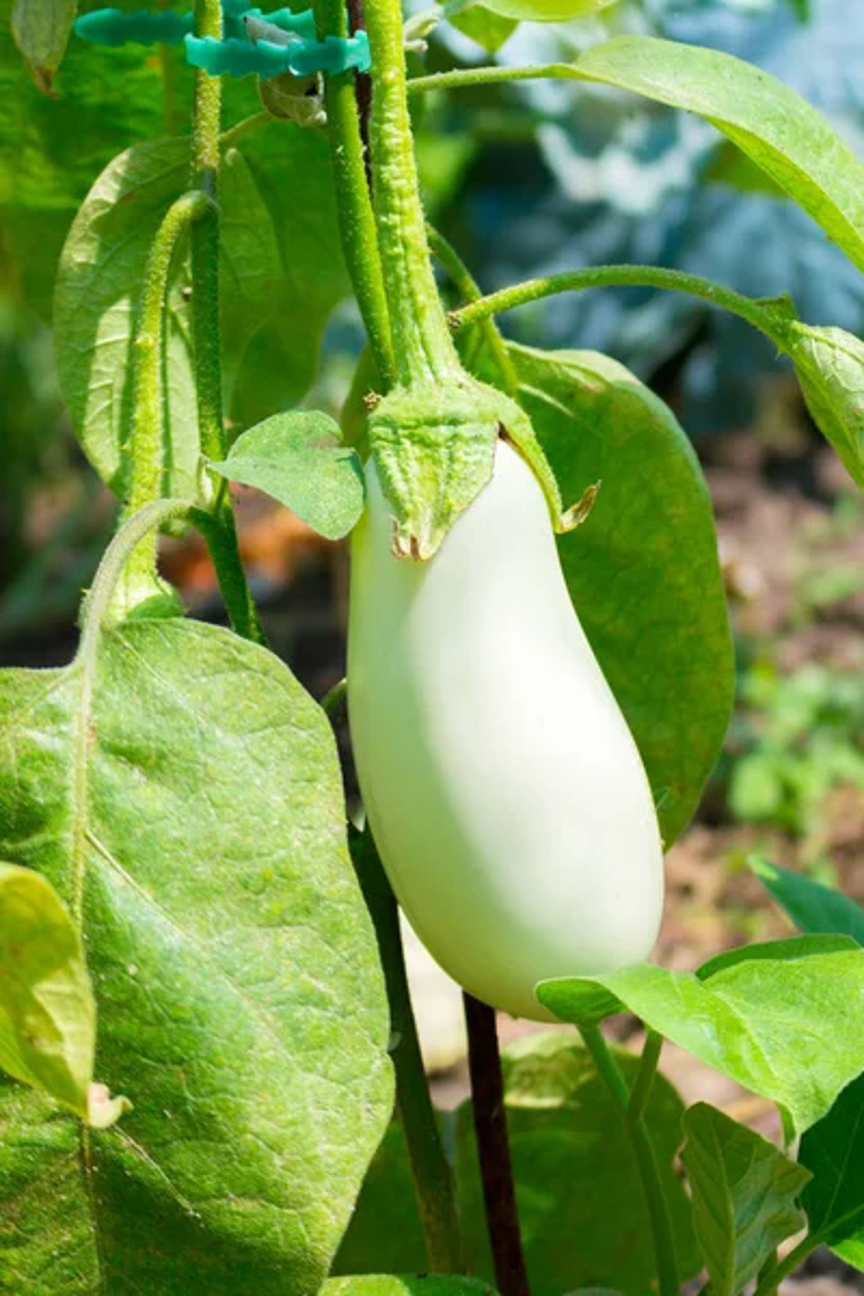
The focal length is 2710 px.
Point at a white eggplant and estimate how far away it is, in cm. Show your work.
Pixel: (495, 754)
Edge pixels: (370, 465), (547, 1018)
Size in pixels = sqrt((547 - 370)**2 + (1018 - 465)**2) = 581 px
Physical size ~ 13.2 cm
Distance from the camera = focal length * physical size / size in pixels = 2710 * 13.2 / 581 = 61.6 cm
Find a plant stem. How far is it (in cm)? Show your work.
Pixel: (409, 1072)
Edge pixels: (366, 830), (448, 1271)
Size in pixels = sqrt((448 - 366)**2 + (1271 - 830)**2) = 449 px
Physical size ~ 11.8 cm
Distance from the camera = focal length * physical size / size in pixels = 2710 * 11.8 / 449 = 71.2 cm
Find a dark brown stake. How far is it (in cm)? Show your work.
Pixel: (495, 1150)
Edge pixels: (469, 994), (513, 1294)
Size in pixels = sqrt((513 - 469)**2 + (1294 - 994)**2) = 303 px
Physical size ~ 8.2 cm
Distance from the camera = focal length * physical size / size in pixels = 2710 * 8.2 / 303 = 73.3 cm
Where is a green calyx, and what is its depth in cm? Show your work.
Pixel: (452, 459)
Edge pixels: (372, 452), (597, 487)
Size in pixels = sqrt((597 - 372)**2 + (487 - 452)**2) = 228 px
Physical size ~ 5.2 cm
Distance from the camera = focal length * physical size / size in pixels = 2710 * 5.2 / 228 = 61.8 cm
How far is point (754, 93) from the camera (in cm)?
64.9
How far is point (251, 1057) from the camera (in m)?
0.59
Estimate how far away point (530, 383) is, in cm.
76.7
